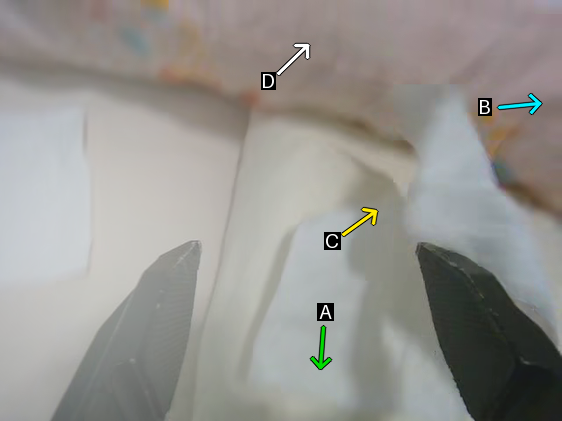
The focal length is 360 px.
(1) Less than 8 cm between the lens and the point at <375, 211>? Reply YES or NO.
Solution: NO
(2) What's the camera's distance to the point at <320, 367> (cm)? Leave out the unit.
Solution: 13.9
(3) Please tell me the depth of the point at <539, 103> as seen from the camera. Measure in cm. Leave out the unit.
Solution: 17.3
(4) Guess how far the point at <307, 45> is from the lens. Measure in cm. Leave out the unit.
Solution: 16.6
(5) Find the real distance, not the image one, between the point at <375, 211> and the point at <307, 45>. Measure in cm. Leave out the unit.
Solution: 8.6
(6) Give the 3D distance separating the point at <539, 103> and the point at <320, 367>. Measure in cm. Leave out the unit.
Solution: 16.2
